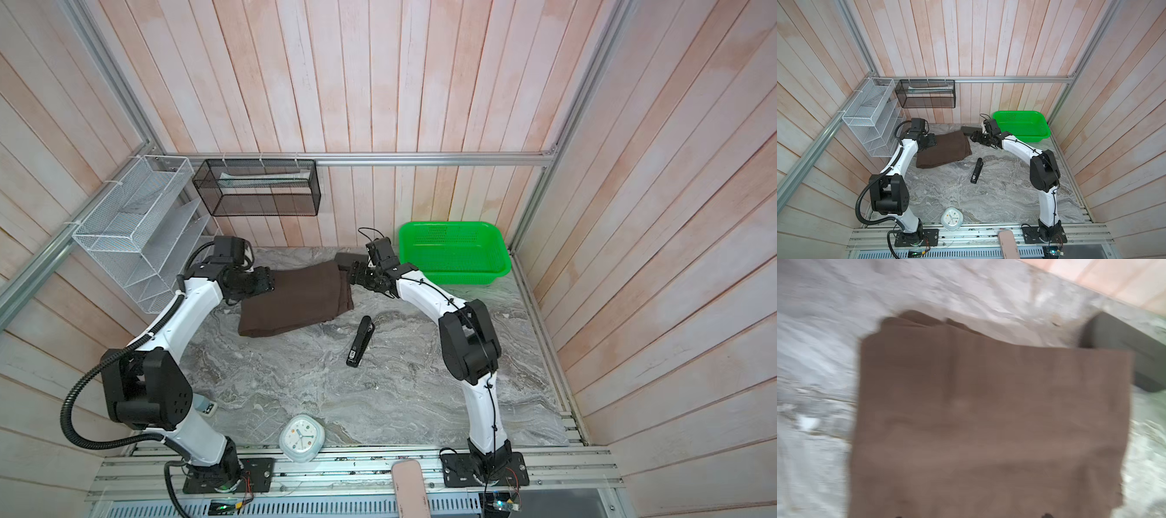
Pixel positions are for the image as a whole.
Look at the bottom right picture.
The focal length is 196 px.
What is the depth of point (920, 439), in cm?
22.9
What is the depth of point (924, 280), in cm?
28.0
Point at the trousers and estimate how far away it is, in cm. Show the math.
Pixel: (986, 431)
Opposite edges: (853, 436), (1122, 462)
Size in the image = sqrt((1122 - 853)^2 + (462 - 436)^2) = 270 px
Physical size ≈ 35.2 cm
Depth = focal length * physical size / size in the image = 196 * 35.2 / 270 = 25.6 cm
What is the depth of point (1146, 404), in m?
0.333
